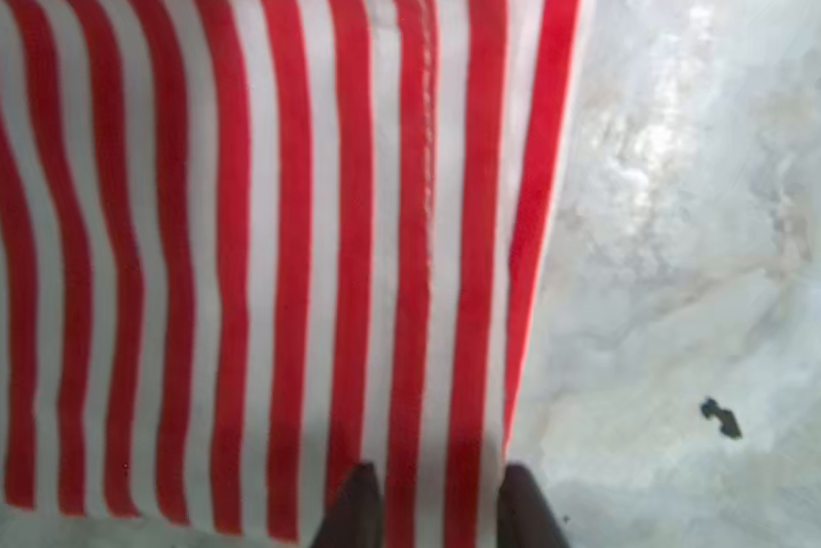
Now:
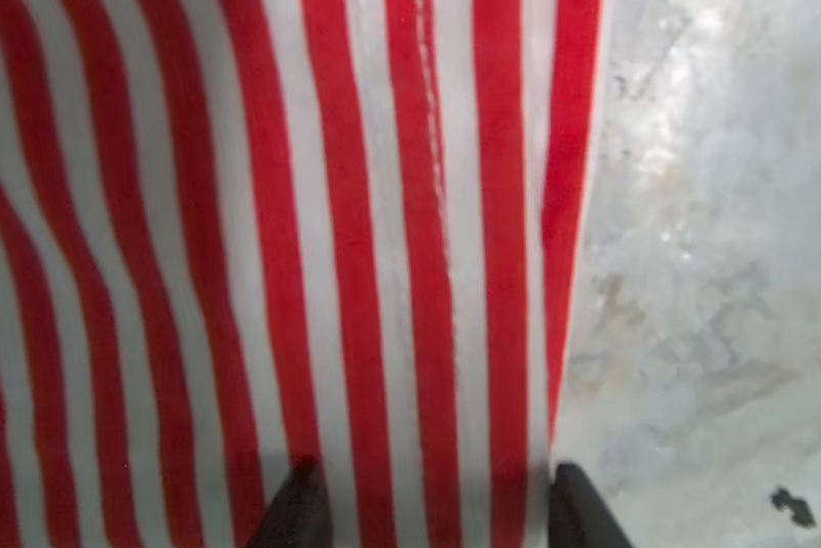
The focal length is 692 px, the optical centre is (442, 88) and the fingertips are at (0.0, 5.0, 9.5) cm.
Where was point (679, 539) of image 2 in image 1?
[618, 448]
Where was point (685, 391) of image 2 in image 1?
[621, 296]
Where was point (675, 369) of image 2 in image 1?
[611, 274]
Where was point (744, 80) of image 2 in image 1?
[664, 3]
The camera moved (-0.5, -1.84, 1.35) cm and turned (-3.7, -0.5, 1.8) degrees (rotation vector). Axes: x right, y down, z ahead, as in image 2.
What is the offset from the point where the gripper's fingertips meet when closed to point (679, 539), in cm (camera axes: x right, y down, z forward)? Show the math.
In image 1: (618, 448)
Lens distortion: small
With the camera's turn undone = (618, 448) rotated by (3.7, 0.5, -1.8) degrees = (629, 388)
Shift in y = 388 - 539 = -151 px
Pixels from centre = 388 - 88 = 300 px
Depth = (focal length * move down - pixels from centre * move ahead) / shift = (692 * (-1.84) - 300 * 1.35) / (-151) = (-1273.28 - 405) / (-151) = -1678.28 / (-151) = 11.1 cm
Right of the camera ≈ 3.8 cm
Down from the camera ≈ 6.8 cm
Offset = (right, down, depth) - fingertips = (3.8, 6.8, 11.1) - (0.0, 5.0, 9.5) = (3.8, 1.8, 1.6) cm
Between the fingers? no
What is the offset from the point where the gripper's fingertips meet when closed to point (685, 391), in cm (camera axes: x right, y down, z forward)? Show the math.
In image 1: (621, 296)
Lens distortion: small
With the camera's turn undone = (621, 296) rotated by (3.7, 0.5, -1.8) degrees = (630, 243)
Shift in y = 243 - 391 = -148 px
Pixels from centre = 243 - 88 = 155 px
Depth = (focal length * move down - pixels from centre * move ahead) / shift = (692 * (-1.84) - 155 * 1.35) / (-148) = (-1273.28 - 209.25) / (-148) = -1482.53 / (-148) = 10.0 cm
Right of the camera ≈ 3.5 cm
Down from the camera ≈ 4.1 cm
Offset = (right, down, depth) - fingertips = (3.5, 4.1, 10.0) - (0.0, 5.0, 9.5) = (3.5, -0.9, 0.5) cm
Between the fingers? maybe
